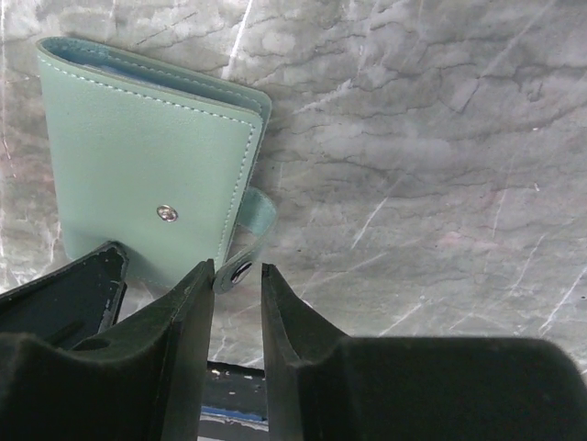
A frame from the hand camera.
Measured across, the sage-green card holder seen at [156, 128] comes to 89 millimeters.
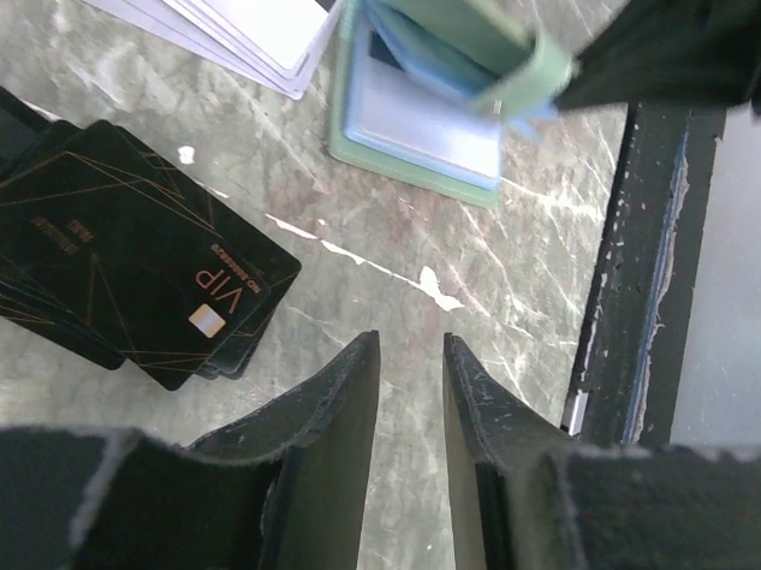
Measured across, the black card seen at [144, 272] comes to 48 millimeters.
